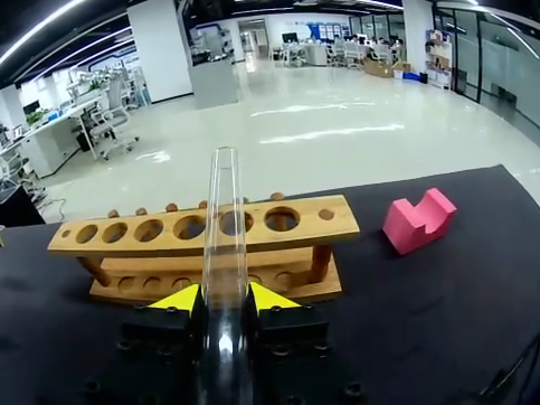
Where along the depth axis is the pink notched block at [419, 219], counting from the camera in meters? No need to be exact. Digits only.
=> 0.2
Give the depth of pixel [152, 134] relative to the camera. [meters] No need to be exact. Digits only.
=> 2.8
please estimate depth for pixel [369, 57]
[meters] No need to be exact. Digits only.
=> 5.0
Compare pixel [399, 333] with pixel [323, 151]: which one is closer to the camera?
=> pixel [399, 333]
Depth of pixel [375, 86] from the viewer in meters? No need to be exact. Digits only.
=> 4.0
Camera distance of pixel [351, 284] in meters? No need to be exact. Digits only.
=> 0.2
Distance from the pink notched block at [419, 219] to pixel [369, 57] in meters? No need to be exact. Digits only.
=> 6.6
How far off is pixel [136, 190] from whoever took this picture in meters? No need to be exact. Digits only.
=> 1.8
